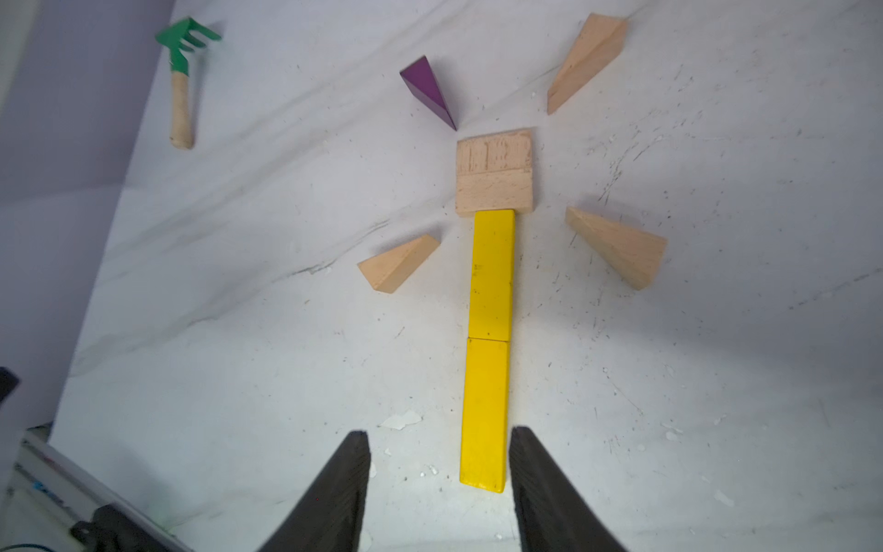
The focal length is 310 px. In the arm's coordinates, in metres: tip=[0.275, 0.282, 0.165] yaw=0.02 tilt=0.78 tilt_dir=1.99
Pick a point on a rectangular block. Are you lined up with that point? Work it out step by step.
Rectangular block: pixel (485, 392)
Going straight down, the gripper lands at: (505, 396)
Offset right in the picture ≈ -0.014 m
Offset up in the picture ≈ 0.001 m
Picture right, in the arm's axes = (cos(yaw), sin(yaw)) = (cos(0.02), sin(0.02)) = (1.000, 0.020)
Picture up, in the arm's axes = (-sin(yaw), cos(yaw)) = (-0.020, 1.000)
Move = offset right × picture right + offset up × picture up = -0.014 × (1.000, 0.020) + 0.001 × (-0.020, 1.000) = (-0.014, 0.001) m
New position = tip + move = (0.275, 0.282) + (-0.014, 0.001) = (0.261, 0.283) m
Length of the move = √((-0.014)² + 0.001²) = 0.014 m
Lined up (within 0.02 m)? 0.014 < 0.02, so yes
